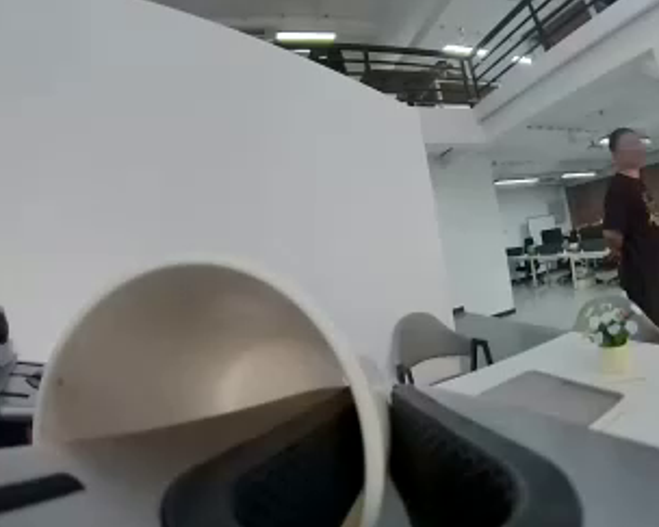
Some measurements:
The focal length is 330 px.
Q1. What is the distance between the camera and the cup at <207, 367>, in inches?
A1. 5.0 inches

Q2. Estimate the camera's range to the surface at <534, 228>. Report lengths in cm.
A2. 560.1 centimeters

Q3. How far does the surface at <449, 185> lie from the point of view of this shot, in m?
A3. 4.936 meters

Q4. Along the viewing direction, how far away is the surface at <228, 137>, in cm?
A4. 160.0 centimeters

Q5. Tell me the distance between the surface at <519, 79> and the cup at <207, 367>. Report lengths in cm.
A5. 391.1 centimeters

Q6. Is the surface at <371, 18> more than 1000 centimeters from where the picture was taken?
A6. no

